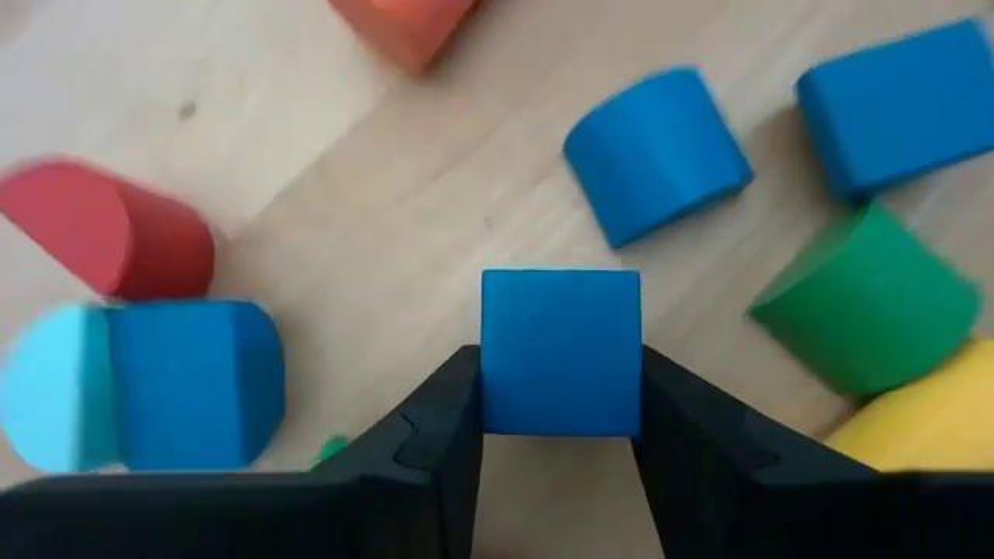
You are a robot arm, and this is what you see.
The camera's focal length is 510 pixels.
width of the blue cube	29 mm.
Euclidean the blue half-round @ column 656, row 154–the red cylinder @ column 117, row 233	118 mm.
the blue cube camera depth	92 mm.
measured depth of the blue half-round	111 mm.
